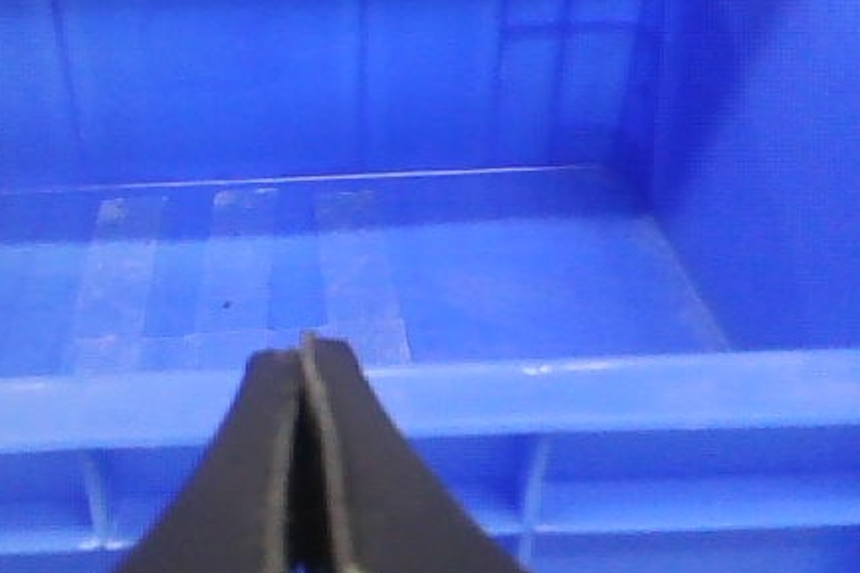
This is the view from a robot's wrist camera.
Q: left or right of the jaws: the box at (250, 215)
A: Left.
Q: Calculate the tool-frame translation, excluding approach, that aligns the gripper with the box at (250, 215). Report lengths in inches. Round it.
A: You'd move 1 in to the left and 4 in down.
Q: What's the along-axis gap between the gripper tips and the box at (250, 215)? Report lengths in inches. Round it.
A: The box at (250, 215): 12 in.
